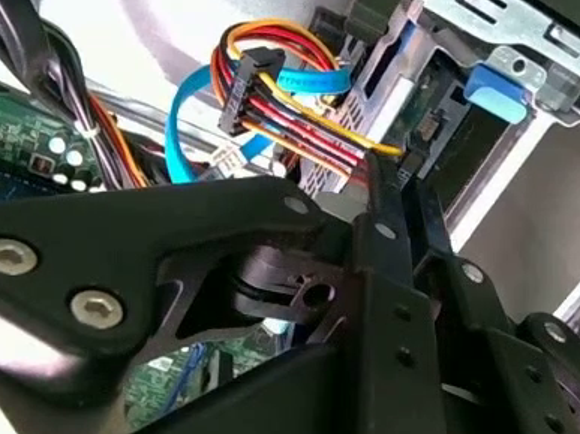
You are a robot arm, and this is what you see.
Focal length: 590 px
The spot at pixel 98,294 sits 74 mm from the camera.
The distance from the camera to the spot at pixel 339,250 minus the distance to the spot at pixel 275,428 comes out to 44 mm.
The spot at pixel 405,172 is at a depth of 162 mm.
The picture puts the spot at pixel 224,283 at a depth of 110 mm.
